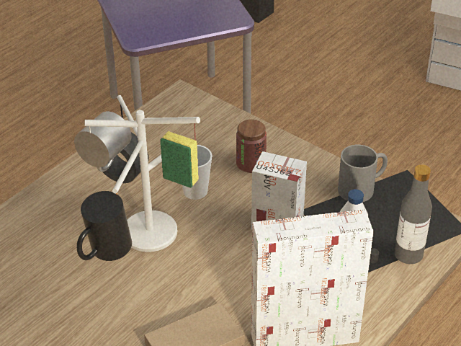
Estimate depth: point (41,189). 2.18 m.
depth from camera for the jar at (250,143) 2.15 m.
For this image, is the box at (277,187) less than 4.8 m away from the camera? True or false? True.
